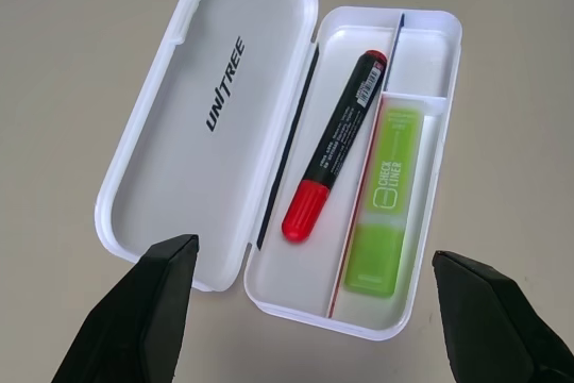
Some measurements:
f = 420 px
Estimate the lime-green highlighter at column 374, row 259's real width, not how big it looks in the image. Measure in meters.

0.025 m

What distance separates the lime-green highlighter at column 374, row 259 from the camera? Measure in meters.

0.214 m

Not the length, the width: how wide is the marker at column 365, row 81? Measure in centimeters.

1.7 cm

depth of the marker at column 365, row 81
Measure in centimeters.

24.5 cm

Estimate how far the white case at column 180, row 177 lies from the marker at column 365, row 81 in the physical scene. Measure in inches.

5.0 in

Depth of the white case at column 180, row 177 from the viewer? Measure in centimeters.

19.0 cm

